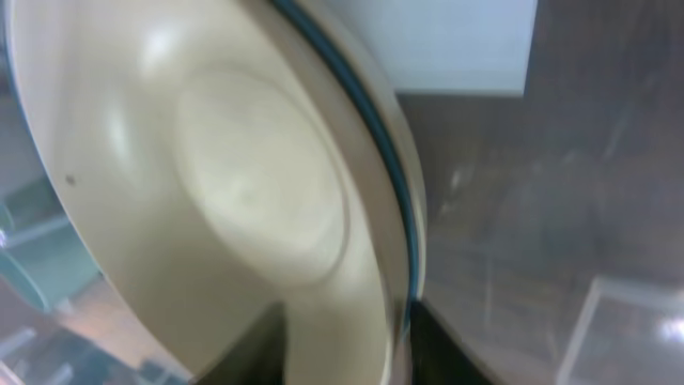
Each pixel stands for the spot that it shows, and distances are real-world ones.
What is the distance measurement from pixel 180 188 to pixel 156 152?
2.5 cm

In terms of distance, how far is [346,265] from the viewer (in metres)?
0.17

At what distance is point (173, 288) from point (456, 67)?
0.20m

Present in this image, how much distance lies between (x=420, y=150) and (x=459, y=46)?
0.04m

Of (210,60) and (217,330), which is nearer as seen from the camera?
(210,60)

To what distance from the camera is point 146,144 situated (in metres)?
0.20

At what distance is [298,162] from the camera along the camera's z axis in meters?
0.16

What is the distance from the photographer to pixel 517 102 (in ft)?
0.41

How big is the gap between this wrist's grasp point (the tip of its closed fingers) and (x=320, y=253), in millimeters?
84

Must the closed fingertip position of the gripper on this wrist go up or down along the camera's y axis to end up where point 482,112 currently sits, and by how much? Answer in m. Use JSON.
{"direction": "up", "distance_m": 0.065}

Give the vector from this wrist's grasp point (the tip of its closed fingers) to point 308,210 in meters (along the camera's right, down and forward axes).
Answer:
(-0.015, -0.026, 0.074)

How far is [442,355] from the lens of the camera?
0.214 feet

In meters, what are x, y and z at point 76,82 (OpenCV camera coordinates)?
(-0.129, -0.053, 0.169)

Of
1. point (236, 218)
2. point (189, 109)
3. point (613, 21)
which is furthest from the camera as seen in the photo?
point (236, 218)

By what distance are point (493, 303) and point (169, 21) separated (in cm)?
20.1

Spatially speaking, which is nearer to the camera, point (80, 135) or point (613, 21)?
point (613, 21)

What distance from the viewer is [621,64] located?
0.354 feet

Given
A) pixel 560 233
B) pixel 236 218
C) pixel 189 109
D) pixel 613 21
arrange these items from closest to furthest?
pixel 613 21 < pixel 560 233 < pixel 189 109 < pixel 236 218

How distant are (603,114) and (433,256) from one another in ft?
0.31

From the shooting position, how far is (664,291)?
134mm

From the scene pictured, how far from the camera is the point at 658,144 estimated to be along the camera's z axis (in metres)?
0.11

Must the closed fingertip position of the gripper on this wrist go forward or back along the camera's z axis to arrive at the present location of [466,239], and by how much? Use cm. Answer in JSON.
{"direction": "forward", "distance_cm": 6.9}

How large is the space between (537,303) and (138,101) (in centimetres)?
22.3

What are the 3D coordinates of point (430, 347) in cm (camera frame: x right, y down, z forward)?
(1.8, 3.1, 6.9)

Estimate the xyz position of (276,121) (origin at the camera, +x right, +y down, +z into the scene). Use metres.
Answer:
(-0.028, -0.031, 0.155)

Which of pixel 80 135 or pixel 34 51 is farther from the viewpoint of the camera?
pixel 80 135

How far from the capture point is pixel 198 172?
19.7 centimetres
